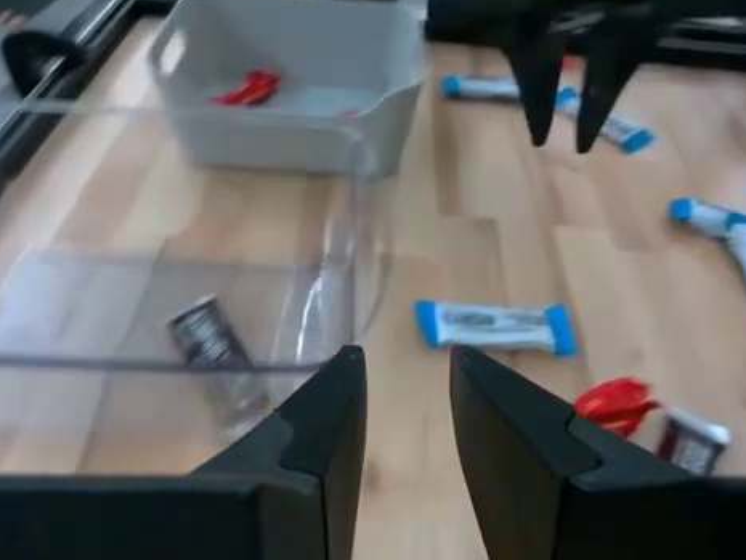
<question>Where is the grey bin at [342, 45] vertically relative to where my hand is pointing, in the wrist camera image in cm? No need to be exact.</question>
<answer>Just 9 cm up.</answer>
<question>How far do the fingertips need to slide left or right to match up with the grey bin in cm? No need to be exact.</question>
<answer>I'd say 3 cm to the left.</answer>
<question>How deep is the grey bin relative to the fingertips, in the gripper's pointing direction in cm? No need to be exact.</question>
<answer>40 cm in the pointing direction.</answer>
